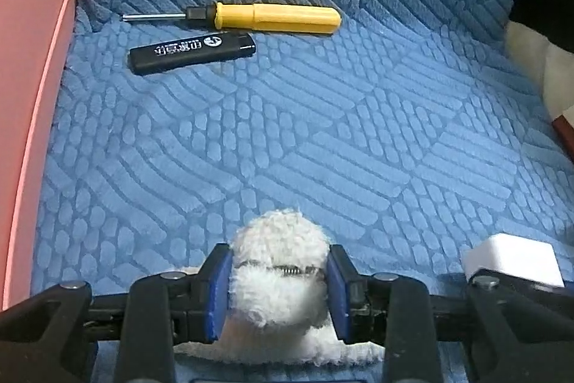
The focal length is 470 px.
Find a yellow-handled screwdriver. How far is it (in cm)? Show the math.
Location: (279, 18)
Edge pixels: (165, 13), (340, 20)
Size in pixels = √((340 - 165)² + (20 - 13)²) = 175 px
True size ≈ 12.9 cm
Distance = focal length × true size / size in pixels = 470 × 12.9 / 175 = 34.6 cm
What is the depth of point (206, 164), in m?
0.244
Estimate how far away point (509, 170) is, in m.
0.275
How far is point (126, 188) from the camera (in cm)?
22.5
